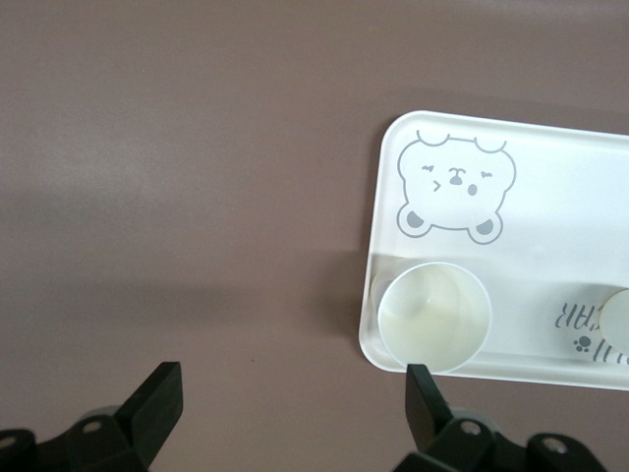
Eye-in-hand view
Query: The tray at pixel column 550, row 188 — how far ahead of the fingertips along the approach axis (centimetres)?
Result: The approach depth from the fingertips to the tray at pixel column 550, row 188 is about 17.2 centimetres.
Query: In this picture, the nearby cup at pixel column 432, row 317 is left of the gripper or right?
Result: In the photo, the nearby cup at pixel column 432, row 317 is found to the right of the gripper.
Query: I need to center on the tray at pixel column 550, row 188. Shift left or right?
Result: The side of the gripper that the tray at pixel column 550, row 188 is on is the right.
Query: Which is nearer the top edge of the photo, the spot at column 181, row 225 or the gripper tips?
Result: The spot at column 181, row 225 is closer to the top edge than the gripper tips.
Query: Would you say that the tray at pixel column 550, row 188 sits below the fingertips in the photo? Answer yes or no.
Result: No.
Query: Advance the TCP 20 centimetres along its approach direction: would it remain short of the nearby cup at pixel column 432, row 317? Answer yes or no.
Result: No
